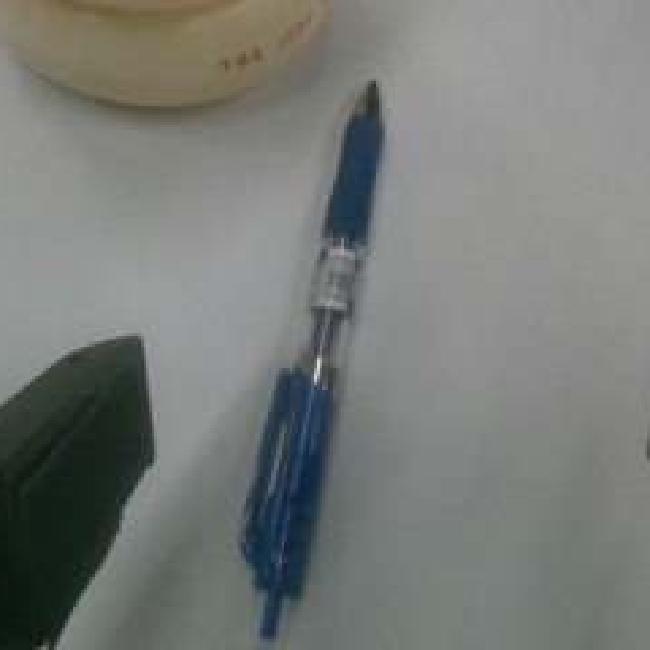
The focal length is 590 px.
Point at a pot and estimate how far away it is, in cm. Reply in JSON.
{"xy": [163, 47], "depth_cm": 14.2}
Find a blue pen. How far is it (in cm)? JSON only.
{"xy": [318, 366], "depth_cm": 14.3}
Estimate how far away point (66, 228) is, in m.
0.153
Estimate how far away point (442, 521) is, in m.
0.143
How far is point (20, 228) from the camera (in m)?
0.151
